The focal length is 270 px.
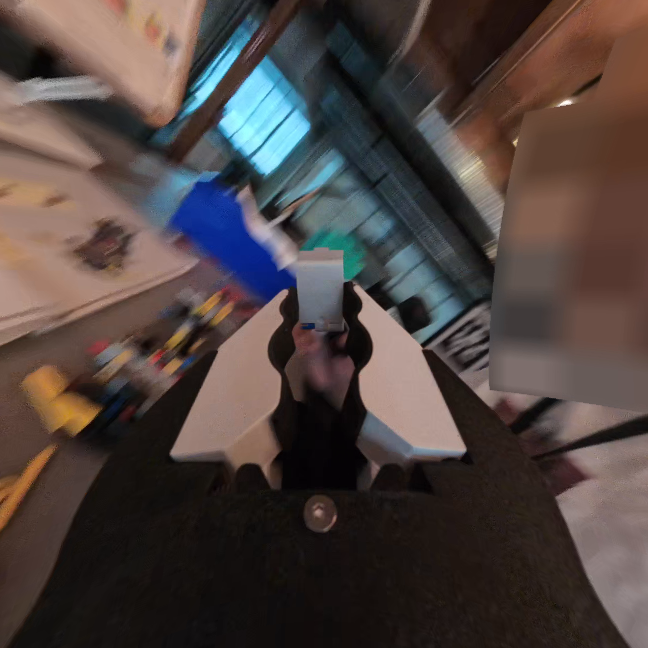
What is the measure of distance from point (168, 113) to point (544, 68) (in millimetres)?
3713

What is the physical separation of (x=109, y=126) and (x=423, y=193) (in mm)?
4506

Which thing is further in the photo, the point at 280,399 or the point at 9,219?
the point at 9,219

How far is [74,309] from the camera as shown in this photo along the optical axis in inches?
8.58

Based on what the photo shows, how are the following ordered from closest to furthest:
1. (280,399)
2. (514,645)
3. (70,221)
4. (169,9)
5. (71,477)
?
1. (514,645)
2. (280,399)
3. (71,477)
4. (70,221)
5. (169,9)

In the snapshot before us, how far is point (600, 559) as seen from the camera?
0.21 m

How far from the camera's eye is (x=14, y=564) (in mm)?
113

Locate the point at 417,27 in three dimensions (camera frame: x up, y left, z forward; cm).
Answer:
(69.1, -21.8, 63.4)

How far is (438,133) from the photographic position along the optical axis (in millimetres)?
3179

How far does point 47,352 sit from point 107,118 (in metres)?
4.66

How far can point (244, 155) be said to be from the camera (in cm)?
482.3

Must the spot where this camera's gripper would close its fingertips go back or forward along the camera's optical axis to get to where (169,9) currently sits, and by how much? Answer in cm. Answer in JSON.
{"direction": "forward", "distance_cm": 23.6}

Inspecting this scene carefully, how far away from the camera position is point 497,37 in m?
2.67

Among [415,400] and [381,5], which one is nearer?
[415,400]

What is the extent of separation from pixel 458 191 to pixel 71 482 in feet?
13.91

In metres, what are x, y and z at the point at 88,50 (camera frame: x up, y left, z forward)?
(0.308, 0.265, 0.306)

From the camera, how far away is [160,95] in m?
0.43

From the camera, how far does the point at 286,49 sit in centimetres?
425.6

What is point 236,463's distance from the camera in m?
0.06

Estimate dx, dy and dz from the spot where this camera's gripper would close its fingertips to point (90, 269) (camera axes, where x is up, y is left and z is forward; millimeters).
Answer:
(39, 228, 113)

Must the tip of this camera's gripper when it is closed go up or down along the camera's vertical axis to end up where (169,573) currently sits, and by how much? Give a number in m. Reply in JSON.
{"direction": "down", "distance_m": 0.053}

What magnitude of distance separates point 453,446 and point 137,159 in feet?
2.82

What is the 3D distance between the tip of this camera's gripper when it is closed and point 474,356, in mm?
768

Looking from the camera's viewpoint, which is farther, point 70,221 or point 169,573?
point 70,221

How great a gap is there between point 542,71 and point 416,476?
13.178 feet

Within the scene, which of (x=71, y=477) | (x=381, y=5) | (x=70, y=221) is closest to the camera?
(x=71, y=477)

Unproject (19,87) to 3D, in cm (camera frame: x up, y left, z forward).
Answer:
(33.4, 43.1, 38.5)
